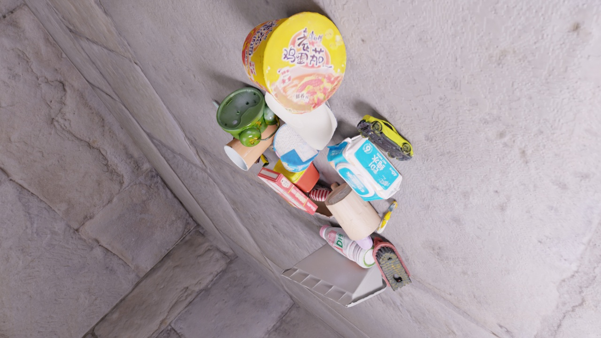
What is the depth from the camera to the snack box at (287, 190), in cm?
100.8
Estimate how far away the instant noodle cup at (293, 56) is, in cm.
65.0
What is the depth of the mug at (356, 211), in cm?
97.2
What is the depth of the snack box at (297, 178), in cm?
103.3
